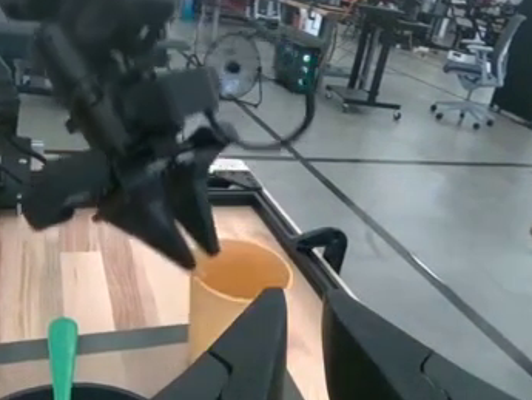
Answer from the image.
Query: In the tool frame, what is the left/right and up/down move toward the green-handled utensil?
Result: Left by 12.9 centimeters and down by 11.2 centimeters
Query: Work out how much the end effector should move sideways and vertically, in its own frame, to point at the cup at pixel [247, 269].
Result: Left by 1.9 centimeters and down by 12.9 centimeters
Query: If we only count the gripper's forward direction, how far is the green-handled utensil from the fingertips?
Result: 16.4 centimeters
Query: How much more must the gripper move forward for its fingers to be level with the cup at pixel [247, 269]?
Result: 28.5 centimeters
